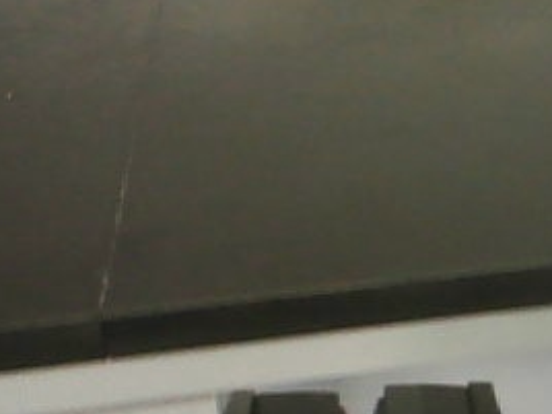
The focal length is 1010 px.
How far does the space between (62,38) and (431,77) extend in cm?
32.4

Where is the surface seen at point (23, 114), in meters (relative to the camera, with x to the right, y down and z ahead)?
(-0.170, -0.063, 0.701)

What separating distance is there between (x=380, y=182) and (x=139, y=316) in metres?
0.16

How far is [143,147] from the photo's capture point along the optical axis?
0.64 metres

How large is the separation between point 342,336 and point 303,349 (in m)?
0.02

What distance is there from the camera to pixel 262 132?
2.091 feet

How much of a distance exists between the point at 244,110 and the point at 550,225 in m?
0.25

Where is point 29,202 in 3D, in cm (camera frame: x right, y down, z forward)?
(-13.8, -0.2, 58.3)

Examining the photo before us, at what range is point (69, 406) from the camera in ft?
1.63

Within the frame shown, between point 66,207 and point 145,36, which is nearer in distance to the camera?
point 66,207

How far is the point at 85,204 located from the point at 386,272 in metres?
0.19

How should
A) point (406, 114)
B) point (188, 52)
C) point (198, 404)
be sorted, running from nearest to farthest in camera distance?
1. point (198, 404)
2. point (406, 114)
3. point (188, 52)

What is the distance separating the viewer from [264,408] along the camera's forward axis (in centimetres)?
11.8

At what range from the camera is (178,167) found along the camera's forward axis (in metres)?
0.60

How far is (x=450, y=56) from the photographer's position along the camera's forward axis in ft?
2.39

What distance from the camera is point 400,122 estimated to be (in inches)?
24.80

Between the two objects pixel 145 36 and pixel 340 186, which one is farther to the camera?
pixel 145 36

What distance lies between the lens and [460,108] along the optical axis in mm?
641

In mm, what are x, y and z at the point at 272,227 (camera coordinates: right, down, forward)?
(-2, 11, 526)

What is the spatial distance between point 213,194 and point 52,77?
0.25 m

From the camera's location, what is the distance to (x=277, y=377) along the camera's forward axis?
493 mm

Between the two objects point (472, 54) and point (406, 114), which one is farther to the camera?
point (472, 54)

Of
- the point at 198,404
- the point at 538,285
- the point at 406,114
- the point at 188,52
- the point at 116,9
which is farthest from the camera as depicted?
the point at 116,9
